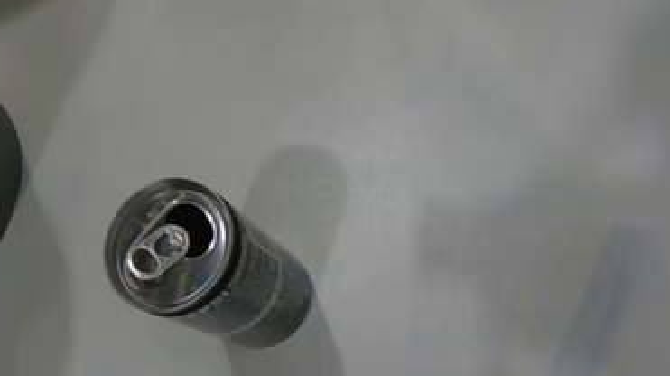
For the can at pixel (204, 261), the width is 4.6 centimetres.
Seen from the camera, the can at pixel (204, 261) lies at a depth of 26.4 centimetres.
